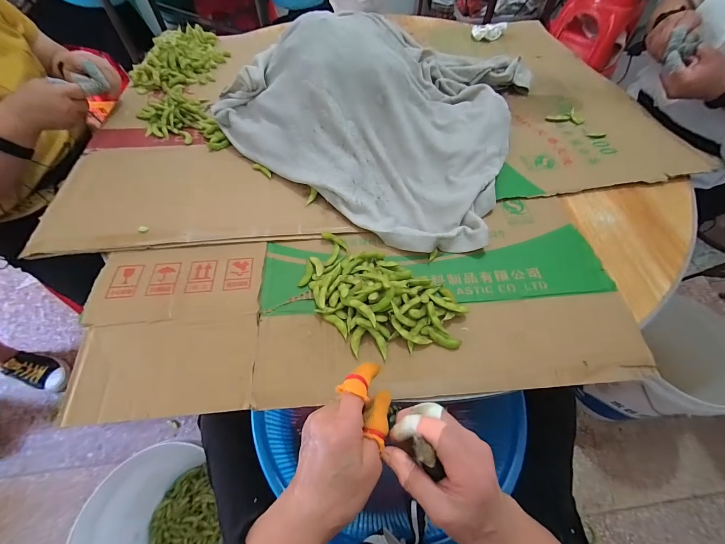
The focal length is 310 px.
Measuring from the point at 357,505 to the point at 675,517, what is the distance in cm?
124.2

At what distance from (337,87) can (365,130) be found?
0.079 metres

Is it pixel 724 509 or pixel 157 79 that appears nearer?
pixel 157 79

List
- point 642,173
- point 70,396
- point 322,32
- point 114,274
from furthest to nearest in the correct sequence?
1. point 642,173
2. point 322,32
3. point 114,274
4. point 70,396

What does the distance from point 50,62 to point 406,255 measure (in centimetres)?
96.2

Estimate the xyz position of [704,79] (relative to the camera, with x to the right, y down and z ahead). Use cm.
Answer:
(67.4, -37.9, 60.3)

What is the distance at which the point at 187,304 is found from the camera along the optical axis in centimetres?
41.9

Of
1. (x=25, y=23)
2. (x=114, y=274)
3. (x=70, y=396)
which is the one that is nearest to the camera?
(x=70, y=396)

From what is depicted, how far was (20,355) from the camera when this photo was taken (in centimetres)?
109.1

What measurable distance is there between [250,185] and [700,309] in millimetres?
1160

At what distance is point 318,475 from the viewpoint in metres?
0.249

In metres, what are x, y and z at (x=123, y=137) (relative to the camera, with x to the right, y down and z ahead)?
(-0.477, -0.267, 0.610)

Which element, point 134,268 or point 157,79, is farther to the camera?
point 157,79

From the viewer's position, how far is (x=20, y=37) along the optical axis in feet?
2.087

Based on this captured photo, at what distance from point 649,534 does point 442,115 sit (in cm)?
127.9

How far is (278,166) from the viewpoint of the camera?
529 millimetres

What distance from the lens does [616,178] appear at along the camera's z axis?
0.563m

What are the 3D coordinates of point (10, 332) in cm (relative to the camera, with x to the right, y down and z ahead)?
(-144.3, 24.6, 125.3)

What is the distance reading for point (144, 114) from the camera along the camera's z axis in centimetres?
63.6

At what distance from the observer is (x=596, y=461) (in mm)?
977

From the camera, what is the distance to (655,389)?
0.778 metres

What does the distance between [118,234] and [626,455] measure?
147.2cm

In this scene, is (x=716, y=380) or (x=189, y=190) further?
(x=716, y=380)
